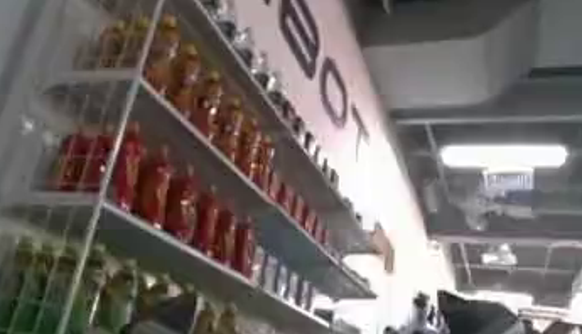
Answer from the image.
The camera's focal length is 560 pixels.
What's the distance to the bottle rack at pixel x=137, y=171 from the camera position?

1268 mm

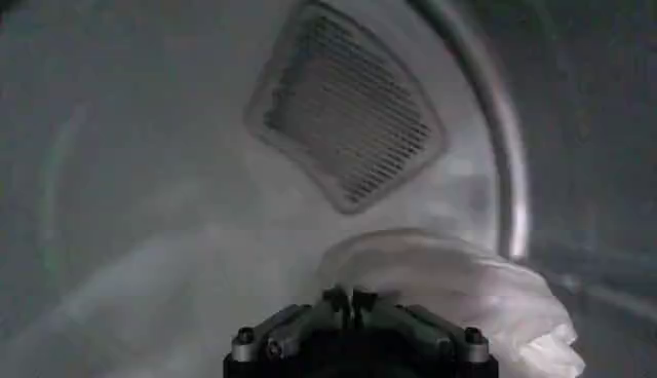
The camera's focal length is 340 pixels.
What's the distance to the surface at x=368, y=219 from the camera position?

440 mm

